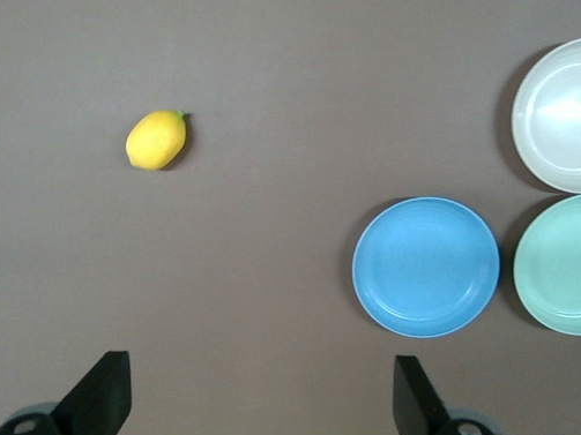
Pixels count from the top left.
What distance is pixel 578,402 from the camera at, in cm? 65.1 centimeters
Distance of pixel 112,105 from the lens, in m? 0.613 meters
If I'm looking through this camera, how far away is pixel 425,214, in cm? 61.0 centimeters
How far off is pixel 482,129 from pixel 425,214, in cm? 13.6 centimeters
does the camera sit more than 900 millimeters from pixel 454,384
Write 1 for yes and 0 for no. 0
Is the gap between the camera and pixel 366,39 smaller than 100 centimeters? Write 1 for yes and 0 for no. 1
